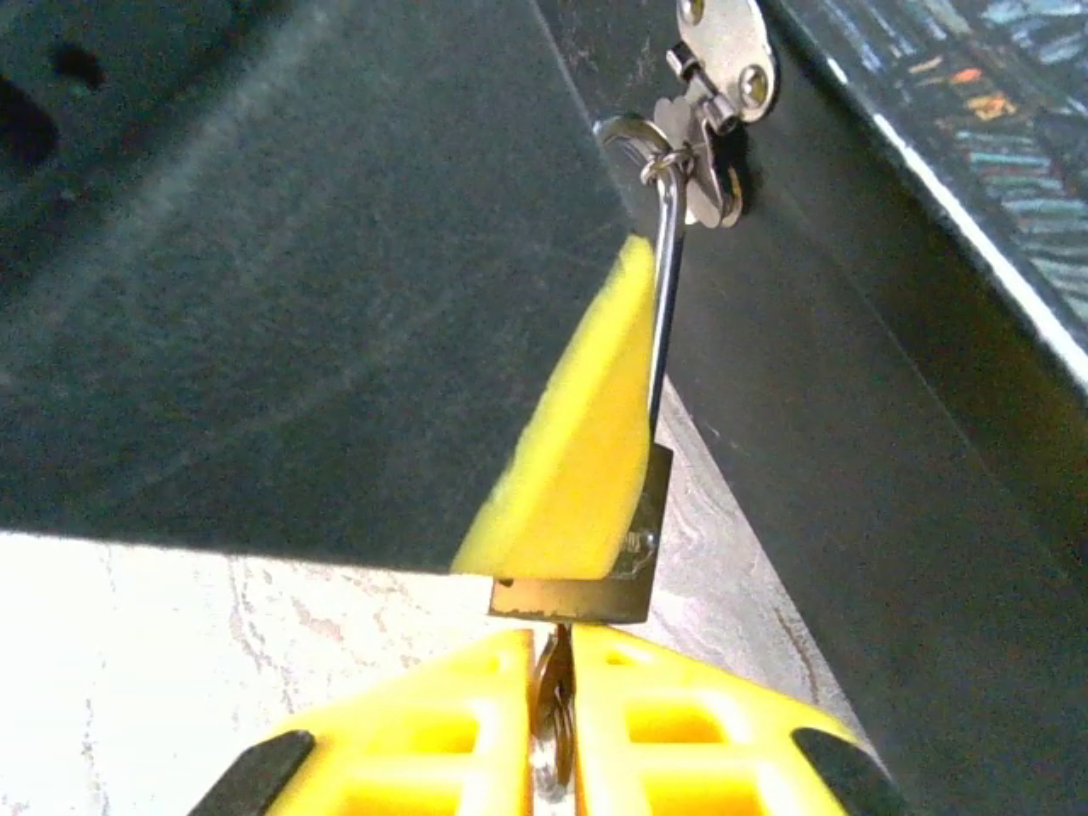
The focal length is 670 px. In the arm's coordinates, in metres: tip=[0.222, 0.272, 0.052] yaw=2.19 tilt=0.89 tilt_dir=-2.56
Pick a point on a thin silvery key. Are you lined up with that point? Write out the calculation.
Thin silvery key: pixel (548, 716)
Where the gripper would land if lowered vertically: (553, 660)
Error right in the image ≈ -0.001 m
Error up in the image ≈ -0.007 m
Image right, in the arm's axes = (cos(yaw), sin(yaw)) = (cos(2.19), sin(2.19)) = (-0.580, 0.814)
Image up, in the arm's axes = (-sin(yaw), cos(yaw)) = (-0.814, -0.580)
Move = error right × image right + error up × image up = -0.001 × (-0.580, 0.814) + (-0.007) × (-0.814, -0.580) = (0.006, 0.003) m
Goal = tip + move = (0.222, 0.272) + (0.006, 0.003) = (0.228, 0.275) m
Length of the move = √(0.006² + 0.003²) = 0.007 m
Lined up (within 0.02 m)? 0.007 < 0.02, so yes
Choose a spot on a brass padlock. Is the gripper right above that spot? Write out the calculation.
Brass padlock: pixel (578, 595)
Where the gripper would land if lowered vertically: (553, 660)
Error right in the image ≈ 0.002 m
Error up in the image ≈ 0.007 m
Image right, in the arm's axes = (cos(yaw), sin(yaw)) = (cos(2.19), sin(2.19)) = (-0.580, 0.814)
Image up, in the arm's axes = (-sin(yaw), cos(yaw)) = (-0.814, -0.580)
Move = error right × image right + error up × image up = 0.002 × (-0.580, 0.814) + 0.007 × (-0.814, -0.580) = (-0.007, -0.002) m
Goal = tip + move = (0.222, 0.272) + (-0.007, -0.002) = (0.215, 0.270) m
Length of the move = √((-0.007)² + (-0.002)²) = 0.007 m
Lined up (within 0.02 m)? 0.007 < 0.02, so yes
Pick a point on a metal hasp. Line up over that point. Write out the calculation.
Metal hasp: pixel (713, 70)
Where the gripper would land if lowered vertically: (553, 660)
Error right in the image ≈ 0.024 m
Error up in the image ≈ 0.079 m
Image right, in the arm's axes = (cos(yaw), sin(yaw)) = (cos(2.19), sin(2.19)) = (-0.580, 0.814)
Image up, in the arm's axes = (-sin(yaw), cos(yaw)) = (-0.814, -0.580)
Move = error right × image right + error up × image up = 0.024 × (-0.580, 0.814) + 0.079 × (-0.814, -0.580) = (-0.078, -0.026) m
Goal = tip + move = (0.222, 0.272) + (-0.078, -0.026) = (0.144, 0.246) m
Length of the move = √((-0.078)² + (-0.026)²) = 0.082 m
Lined up already (within 0.02 m)? 0.082 ≥ 0.02, so no
